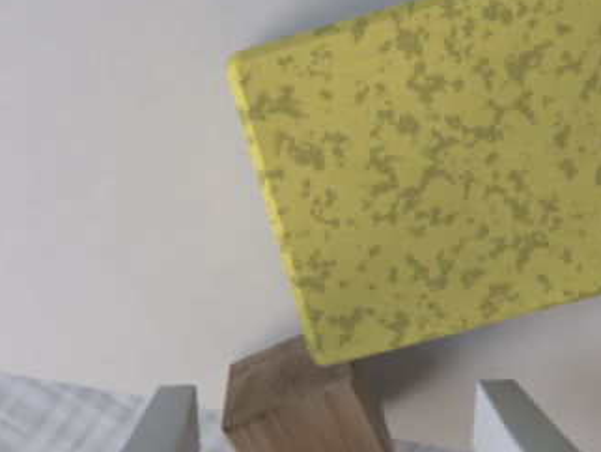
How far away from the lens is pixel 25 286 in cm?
16.7

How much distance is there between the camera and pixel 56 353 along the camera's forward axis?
0.567 ft

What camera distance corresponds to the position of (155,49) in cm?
15.2

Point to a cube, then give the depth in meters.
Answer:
(307, 432), 0.144 meters

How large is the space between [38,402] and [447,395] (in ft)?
0.389

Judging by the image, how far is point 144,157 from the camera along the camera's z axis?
0.521ft

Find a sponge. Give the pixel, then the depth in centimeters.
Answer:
(521, 137), 12.3 centimeters

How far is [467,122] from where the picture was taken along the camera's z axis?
4.79 inches

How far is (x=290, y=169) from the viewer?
123 mm

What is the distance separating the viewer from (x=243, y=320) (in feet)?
0.565

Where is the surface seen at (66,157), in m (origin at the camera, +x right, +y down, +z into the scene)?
(-0.059, -0.017, 0.158)

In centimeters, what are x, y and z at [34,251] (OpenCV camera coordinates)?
(-7.1, 0.7, 16.4)

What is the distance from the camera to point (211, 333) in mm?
173
